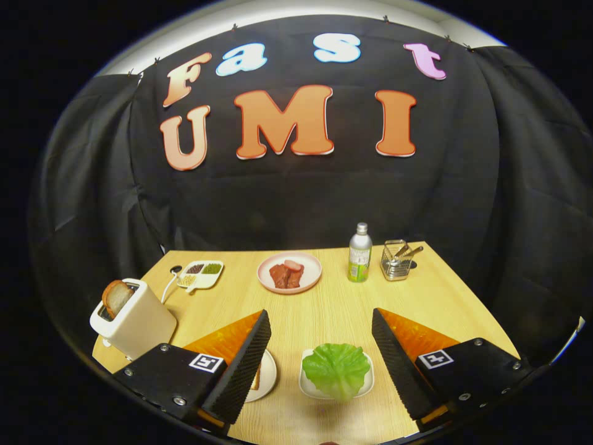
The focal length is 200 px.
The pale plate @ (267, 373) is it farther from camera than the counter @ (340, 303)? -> no
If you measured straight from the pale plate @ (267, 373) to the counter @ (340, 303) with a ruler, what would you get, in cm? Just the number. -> 29.0
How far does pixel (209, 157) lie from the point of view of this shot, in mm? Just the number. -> 761
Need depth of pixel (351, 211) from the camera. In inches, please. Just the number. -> 30.0
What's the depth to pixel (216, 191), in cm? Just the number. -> 82.6
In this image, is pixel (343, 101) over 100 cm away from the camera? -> no
